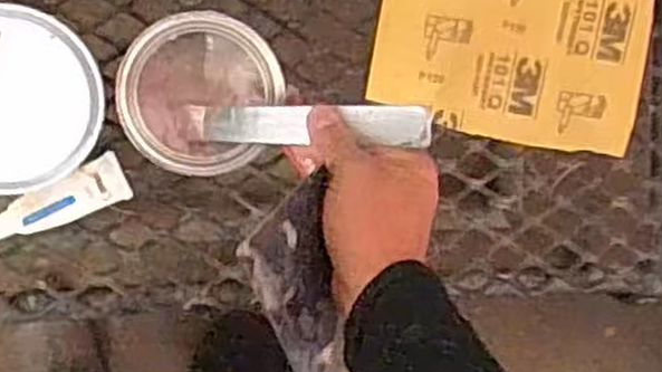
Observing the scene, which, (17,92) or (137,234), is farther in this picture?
(137,234)

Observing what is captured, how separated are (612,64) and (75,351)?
757mm

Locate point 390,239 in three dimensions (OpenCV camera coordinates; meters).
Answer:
(0.032, 0.029, 0.480)

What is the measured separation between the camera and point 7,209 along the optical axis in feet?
2.220

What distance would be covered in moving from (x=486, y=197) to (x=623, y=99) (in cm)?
14.0

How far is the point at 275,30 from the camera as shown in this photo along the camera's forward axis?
2.337 feet

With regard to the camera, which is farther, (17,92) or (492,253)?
(492,253)

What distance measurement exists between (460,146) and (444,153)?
1.4 cm

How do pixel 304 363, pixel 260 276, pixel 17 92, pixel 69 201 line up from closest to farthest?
pixel 260 276
pixel 304 363
pixel 17 92
pixel 69 201

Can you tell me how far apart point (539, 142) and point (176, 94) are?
304mm

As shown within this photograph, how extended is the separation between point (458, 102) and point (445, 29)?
0.197 feet

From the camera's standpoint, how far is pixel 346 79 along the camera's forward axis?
0.723 metres

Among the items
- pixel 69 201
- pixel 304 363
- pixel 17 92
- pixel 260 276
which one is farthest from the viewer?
pixel 69 201

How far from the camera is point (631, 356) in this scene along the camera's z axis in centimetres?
129.2

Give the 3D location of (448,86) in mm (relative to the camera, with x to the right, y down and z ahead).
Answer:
(96, -81, 728)

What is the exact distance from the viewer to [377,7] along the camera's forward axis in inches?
28.12

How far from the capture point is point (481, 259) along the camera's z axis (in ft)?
2.484

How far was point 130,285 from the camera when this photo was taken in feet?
2.375

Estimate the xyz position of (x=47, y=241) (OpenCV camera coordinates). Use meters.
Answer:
(-0.218, 0.043, 0.704)

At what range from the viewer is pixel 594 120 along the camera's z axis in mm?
736

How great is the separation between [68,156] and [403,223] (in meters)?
0.260

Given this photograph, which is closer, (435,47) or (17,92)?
(17,92)

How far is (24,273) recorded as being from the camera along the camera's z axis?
2.313ft
